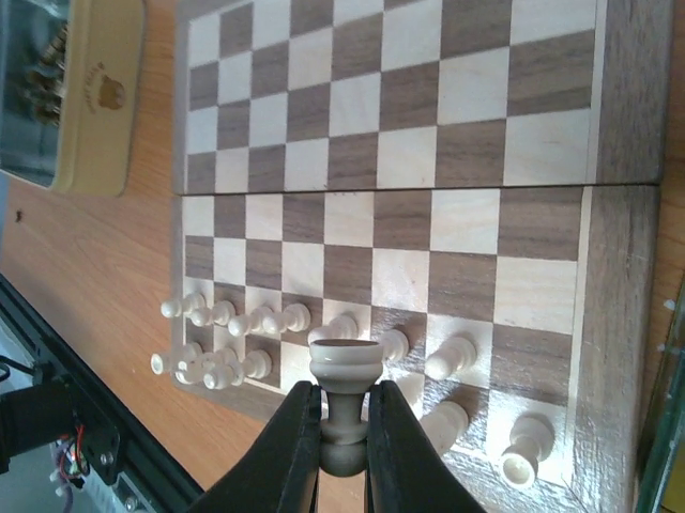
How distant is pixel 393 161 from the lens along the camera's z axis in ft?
0.672

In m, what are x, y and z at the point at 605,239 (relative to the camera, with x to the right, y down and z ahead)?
(0.099, -0.006, 0.156)

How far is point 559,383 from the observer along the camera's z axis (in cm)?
16.7

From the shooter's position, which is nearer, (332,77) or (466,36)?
(466,36)

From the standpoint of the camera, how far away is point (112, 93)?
1.166 feet

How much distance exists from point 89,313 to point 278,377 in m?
0.291

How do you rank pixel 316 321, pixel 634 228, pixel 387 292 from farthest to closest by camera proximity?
pixel 316 321 > pixel 387 292 > pixel 634 228

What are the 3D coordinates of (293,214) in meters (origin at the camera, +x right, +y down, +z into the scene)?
(-0.028, -0.023, 0.241)

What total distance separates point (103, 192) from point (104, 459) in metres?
0.257

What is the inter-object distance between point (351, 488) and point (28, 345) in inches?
19.11

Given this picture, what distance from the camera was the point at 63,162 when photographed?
1.111 ft

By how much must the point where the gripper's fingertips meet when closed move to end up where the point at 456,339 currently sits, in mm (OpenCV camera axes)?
(50, 6, 93)

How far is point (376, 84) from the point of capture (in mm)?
209

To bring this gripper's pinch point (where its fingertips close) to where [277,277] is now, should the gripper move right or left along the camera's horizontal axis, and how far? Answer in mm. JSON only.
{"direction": "left", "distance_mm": 40}

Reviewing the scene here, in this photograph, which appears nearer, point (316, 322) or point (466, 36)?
point (466, 36)

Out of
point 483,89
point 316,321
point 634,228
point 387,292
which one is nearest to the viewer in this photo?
point 634,228

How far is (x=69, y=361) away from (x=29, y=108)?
0.941ft

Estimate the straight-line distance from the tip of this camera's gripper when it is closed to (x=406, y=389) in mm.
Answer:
119

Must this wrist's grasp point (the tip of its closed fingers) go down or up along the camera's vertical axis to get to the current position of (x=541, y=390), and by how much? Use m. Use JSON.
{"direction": "down", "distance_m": 0.023}

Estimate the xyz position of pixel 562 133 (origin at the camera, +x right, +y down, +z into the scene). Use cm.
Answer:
(8.6, -4.8, 16.3)

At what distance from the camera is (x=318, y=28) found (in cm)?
22.8

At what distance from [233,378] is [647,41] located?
24.0 cm

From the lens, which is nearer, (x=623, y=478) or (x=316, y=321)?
(x=623, y=478)

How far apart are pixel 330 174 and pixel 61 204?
39.1 cm

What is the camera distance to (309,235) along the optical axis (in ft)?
0.771

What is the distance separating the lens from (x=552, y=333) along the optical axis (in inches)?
6.60

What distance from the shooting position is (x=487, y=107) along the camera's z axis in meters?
0.179
